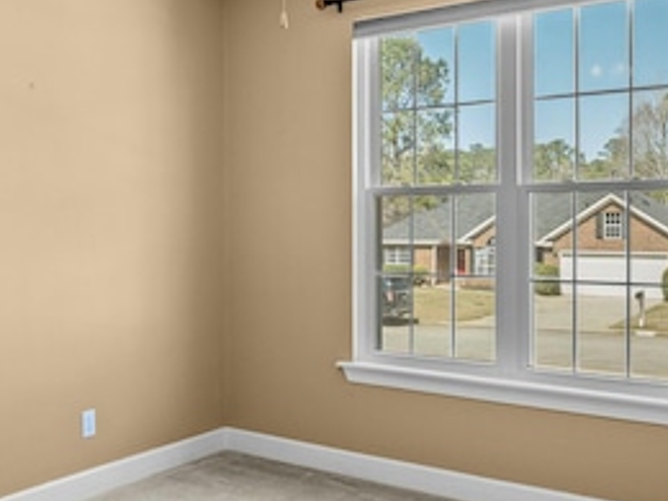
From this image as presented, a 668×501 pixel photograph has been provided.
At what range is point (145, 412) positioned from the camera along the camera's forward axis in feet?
13.7

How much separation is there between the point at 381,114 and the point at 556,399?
159cm

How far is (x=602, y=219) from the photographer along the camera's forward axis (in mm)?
3762

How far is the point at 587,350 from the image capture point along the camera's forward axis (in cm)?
381

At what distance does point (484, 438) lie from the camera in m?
3.94

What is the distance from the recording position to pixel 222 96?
4653 millimetres

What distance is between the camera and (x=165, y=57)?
426cm

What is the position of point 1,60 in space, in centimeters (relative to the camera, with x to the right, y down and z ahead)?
(-142, -81, 335)

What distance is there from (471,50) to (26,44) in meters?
2.06

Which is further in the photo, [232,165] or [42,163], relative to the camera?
[232,165]

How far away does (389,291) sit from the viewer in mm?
4324

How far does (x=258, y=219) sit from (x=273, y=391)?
3.09 feet

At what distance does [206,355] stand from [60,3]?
80.7 inches

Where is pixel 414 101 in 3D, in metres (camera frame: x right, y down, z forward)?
(0.39, -0.75, 4.20)

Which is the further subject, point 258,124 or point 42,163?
point 258,124

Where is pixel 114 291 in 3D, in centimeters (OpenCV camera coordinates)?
(-109, 20, 399)

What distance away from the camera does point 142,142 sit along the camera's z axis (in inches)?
163

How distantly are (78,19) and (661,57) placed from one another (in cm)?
255

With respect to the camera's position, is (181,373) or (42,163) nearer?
(42,163)

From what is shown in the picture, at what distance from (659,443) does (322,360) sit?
1.59m

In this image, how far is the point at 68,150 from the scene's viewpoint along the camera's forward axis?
3.70m
